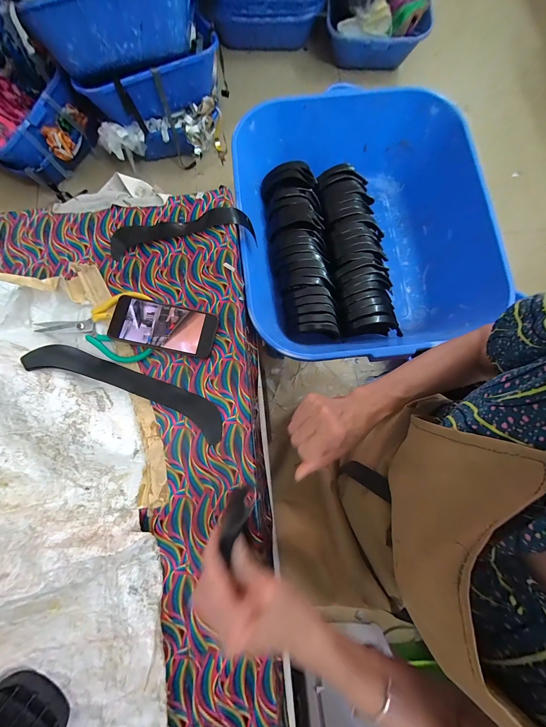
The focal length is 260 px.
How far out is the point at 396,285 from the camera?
0.697 meters

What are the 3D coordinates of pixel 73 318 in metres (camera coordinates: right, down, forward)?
(-0.339, -0.077, 0.438)

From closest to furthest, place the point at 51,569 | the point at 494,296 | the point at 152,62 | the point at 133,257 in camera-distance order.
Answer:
the point at 51,569
the point at 133,257
the point at 494,296
the point at 152,62

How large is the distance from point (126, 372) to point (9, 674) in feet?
1.391

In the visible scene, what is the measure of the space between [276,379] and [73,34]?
4.867ft

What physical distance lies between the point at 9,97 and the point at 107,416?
1758mm

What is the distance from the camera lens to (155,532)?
1.231ft

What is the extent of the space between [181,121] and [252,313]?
4.342 feet

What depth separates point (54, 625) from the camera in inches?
14.13

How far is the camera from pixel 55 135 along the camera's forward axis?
116.6 centimetres

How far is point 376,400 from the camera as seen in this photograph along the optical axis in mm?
337

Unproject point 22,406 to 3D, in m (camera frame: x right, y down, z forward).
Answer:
(-0.340, 0.059, 0.349)

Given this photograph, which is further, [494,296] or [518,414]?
[494,296]

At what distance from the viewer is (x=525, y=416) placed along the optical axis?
200 mm

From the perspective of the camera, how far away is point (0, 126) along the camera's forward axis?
1.130 metres

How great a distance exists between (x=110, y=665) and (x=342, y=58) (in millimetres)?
2855

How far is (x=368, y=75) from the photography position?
5.109ft

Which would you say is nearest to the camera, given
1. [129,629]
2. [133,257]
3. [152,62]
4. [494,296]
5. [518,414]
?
[518,414]

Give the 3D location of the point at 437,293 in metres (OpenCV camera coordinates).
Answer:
(0.423, -0.182, 0.665)

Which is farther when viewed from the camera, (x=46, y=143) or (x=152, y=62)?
(x=46, y=143)

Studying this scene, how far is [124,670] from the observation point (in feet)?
1.123

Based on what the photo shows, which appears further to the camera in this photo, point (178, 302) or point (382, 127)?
point (382, 127)

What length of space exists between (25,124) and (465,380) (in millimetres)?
1890
